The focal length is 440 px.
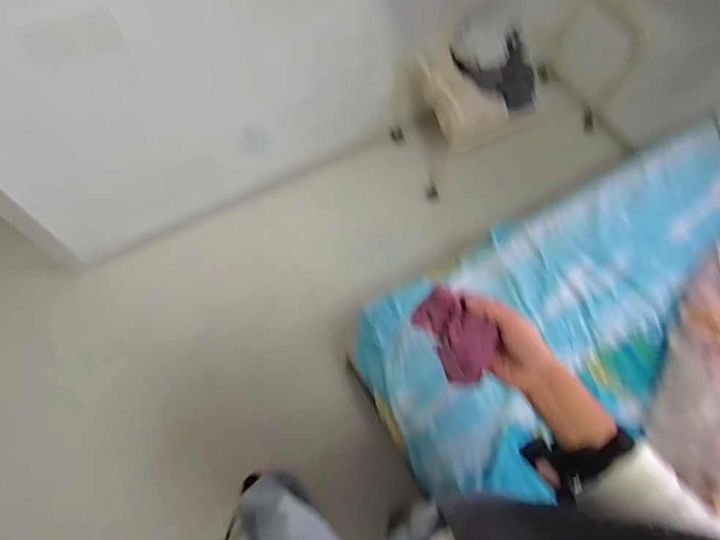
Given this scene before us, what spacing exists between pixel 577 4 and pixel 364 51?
89.6 cm

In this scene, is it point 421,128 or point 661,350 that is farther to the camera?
point 421,128

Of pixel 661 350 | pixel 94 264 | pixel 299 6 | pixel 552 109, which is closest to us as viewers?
pixel 661 350

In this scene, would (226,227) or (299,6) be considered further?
(226,227)

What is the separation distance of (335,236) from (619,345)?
3.531 ft

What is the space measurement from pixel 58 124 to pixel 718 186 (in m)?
1.700

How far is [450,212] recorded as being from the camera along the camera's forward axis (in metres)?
1.681

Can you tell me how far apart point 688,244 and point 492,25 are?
915 millimetres

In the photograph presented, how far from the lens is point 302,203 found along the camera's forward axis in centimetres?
167.0

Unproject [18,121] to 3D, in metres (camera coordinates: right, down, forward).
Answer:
(-0.794, -0.345, 1.032)

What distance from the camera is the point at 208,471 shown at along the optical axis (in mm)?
1633

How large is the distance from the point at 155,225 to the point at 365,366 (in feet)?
3.008

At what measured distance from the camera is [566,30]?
69.02 inches

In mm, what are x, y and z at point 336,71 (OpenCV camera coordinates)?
(-77, -639, 1428)

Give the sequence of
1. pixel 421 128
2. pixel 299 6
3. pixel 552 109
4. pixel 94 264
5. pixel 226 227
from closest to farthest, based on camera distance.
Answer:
pixel 299 6 < pixel 94 264 < pixel 226 227 < pixel 421 128 < pixel 552 109

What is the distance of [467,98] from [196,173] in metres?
0.919

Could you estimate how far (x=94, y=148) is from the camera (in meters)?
1.204

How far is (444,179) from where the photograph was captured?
163.6 centimetres

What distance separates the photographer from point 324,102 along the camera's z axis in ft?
4.928

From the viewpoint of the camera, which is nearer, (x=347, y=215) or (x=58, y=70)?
(x=58, y=70)

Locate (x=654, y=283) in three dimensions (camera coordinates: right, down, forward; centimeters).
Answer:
(69.0, 3.2, 104.0)

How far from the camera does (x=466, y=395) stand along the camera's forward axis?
90.5 centimetres

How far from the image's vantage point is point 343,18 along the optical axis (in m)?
1.315
